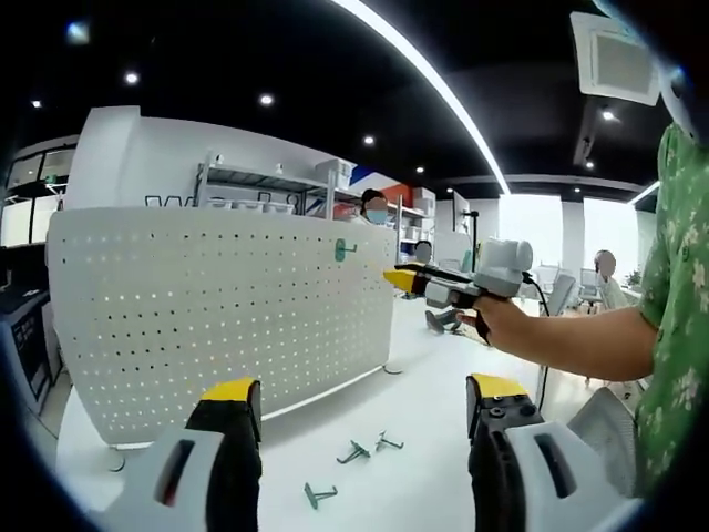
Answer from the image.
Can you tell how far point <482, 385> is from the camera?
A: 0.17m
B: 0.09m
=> B: 0.09m
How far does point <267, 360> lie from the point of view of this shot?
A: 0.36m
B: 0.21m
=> A: 0.36m
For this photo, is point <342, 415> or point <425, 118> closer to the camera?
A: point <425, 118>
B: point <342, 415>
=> B: point <342, 415>
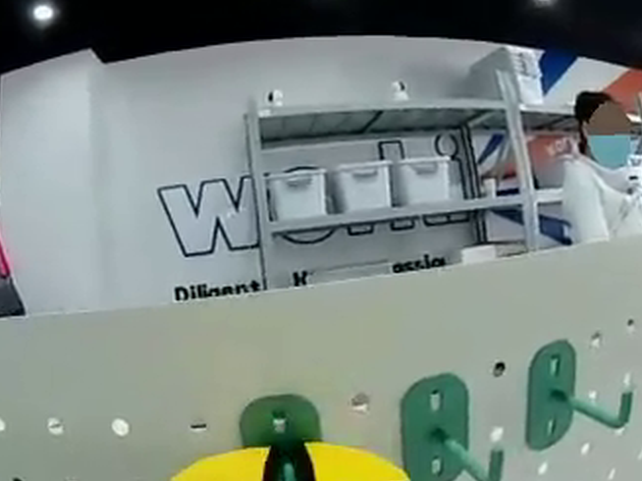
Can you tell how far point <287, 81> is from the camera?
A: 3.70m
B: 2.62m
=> B: 2.62m
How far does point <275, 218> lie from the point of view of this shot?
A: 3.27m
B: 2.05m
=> B: 2.05m
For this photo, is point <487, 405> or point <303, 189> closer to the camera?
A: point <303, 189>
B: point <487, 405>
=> B: point <487, 405>
